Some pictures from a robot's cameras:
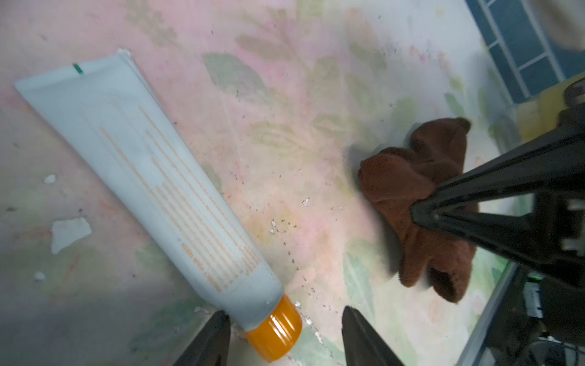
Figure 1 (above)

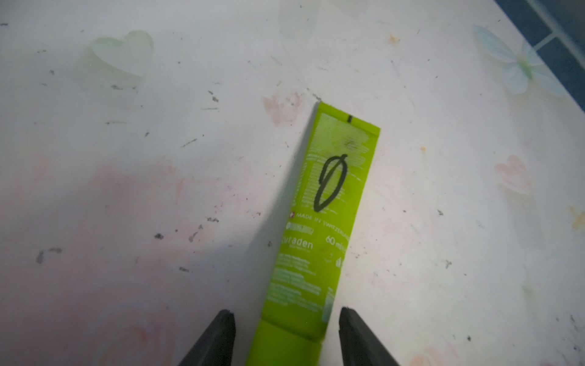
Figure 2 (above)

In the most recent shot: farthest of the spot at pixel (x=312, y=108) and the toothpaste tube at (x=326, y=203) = the spot at pixel (x=312, y=108)
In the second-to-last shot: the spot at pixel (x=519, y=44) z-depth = 15.3 inches
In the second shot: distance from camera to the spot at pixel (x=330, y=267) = 4.1 inches
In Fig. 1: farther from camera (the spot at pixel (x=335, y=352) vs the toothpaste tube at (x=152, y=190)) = the spot at pixel (x=335, y=352)
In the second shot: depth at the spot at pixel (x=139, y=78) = 4.8 inches
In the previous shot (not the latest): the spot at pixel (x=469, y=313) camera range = 7.9 inches
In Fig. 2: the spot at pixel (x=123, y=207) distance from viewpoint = 4.0 inches
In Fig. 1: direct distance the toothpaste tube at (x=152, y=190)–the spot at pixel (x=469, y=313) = 11.4 inches
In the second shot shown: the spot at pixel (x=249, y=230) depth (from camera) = 4.4 inches
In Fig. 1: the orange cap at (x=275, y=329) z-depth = 4.0 inches
